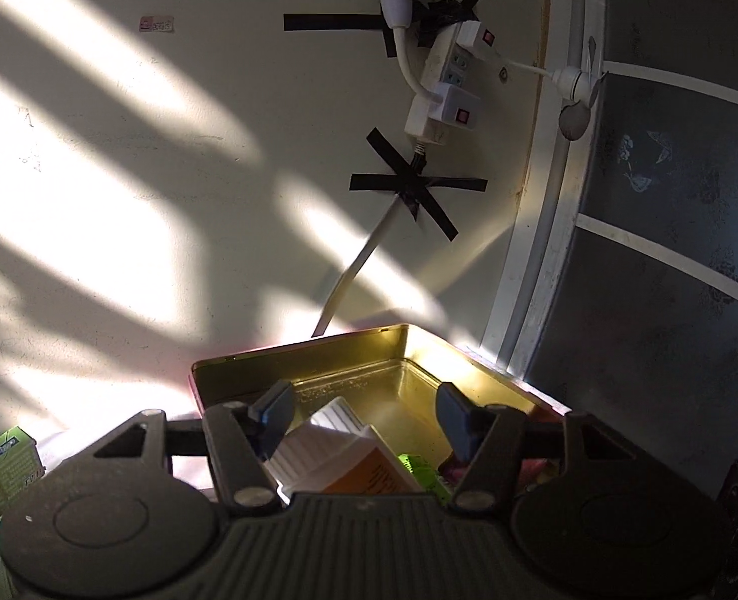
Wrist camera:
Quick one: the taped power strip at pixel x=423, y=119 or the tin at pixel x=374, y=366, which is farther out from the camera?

I'd go with the tin.

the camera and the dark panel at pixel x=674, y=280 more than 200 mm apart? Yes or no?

yes

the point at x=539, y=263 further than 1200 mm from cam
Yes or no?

no

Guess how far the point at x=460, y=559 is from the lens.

46 mm from the camera.

